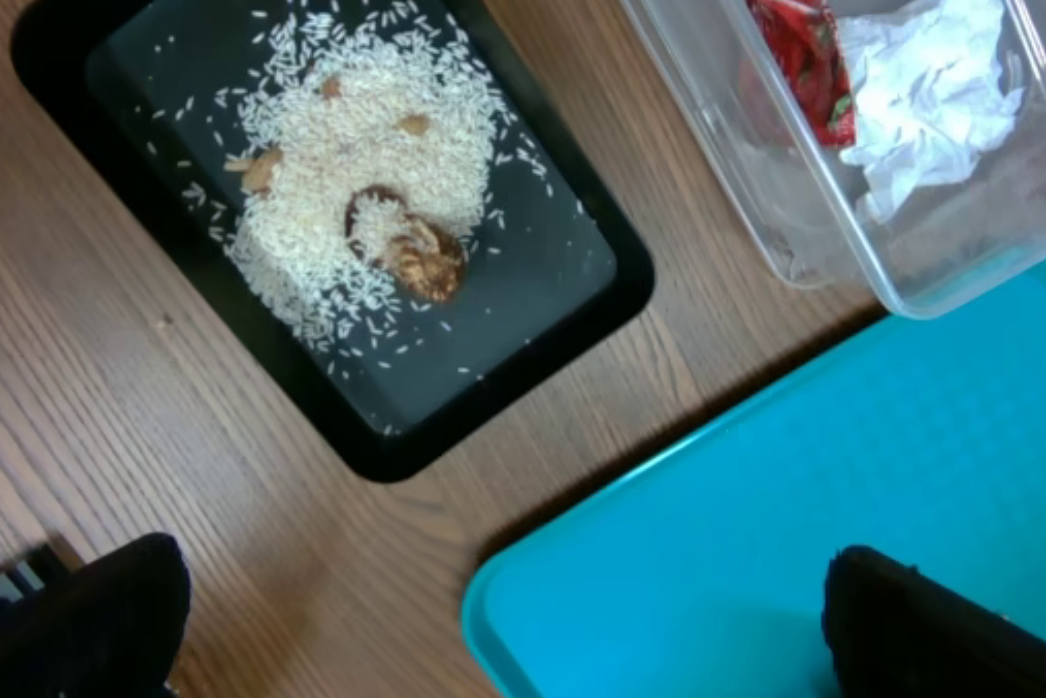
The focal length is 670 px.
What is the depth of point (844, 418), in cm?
39.5
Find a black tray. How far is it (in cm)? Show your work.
Pixel: (551, 292)
Opposite edges: (190, 280), (494, 23)
Apparent size = √((494 − 190)² + (280 − 23)²) = 398 px
Actual size ≈ 19.9 cm
Depth = focal length × actual size ÷ apparent size = 670 × 19.9 ÷ 398 = 33.5 cm
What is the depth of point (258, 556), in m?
0.39
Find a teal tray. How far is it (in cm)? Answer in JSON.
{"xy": [950, 447], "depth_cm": 40.6}
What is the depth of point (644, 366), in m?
0.38
